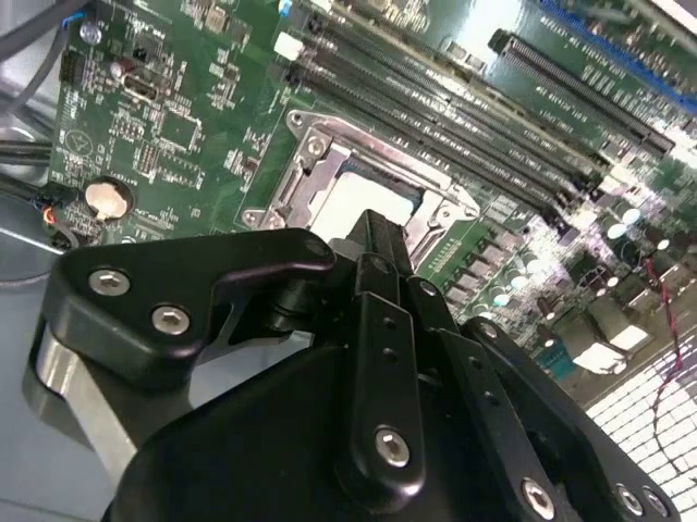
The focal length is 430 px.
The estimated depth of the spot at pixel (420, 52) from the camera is 17.3 cm.
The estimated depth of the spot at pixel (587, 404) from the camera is 24.4 cm.
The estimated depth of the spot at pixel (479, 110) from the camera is 18.5 cm.
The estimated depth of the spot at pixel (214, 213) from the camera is 22.0 cm.
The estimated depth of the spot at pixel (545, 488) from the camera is 6.7 cm.
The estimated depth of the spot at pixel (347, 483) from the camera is 6.0 cm.
